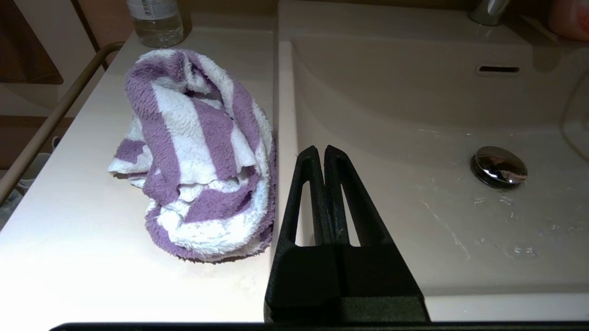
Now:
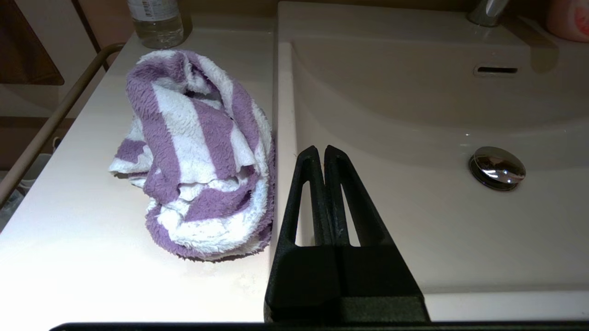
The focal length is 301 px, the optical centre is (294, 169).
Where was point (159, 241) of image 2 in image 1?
[159, 242]
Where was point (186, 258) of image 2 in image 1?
[186, 259]
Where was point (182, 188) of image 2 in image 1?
[182, 189]
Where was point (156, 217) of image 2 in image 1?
[156, 218]
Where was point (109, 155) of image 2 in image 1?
[109, 155]
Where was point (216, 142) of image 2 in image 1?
[216, 142]
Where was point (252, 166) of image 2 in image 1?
[253, 167]
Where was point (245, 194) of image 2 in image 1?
[246, 195]
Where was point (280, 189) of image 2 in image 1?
[281, 190]
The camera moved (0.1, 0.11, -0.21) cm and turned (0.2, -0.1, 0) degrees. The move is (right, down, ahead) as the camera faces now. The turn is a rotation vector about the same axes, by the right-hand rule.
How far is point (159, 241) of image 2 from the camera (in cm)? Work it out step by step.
In image 1: (159, 242)
Lens distortion: small
Corrected for the turn = (159, 242) rotated by (-0.2, 0.1, 0) degrees = (160, 243)
Parallax in y = 243 - 241 = 2 px, too small to triangulate
Depth by eye ≈ 22.1 cm
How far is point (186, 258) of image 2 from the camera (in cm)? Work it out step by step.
In image 1: (186, 259)
Lens distortion: small
Corrected for the turn = (186, 259) rotated by (-0.2, 0.1, 0) degrees = (186, 260)
Parallax in y = 260 - 258 = 2 px, too small to triangulate
Depth by eye ≈ 23.0 cm
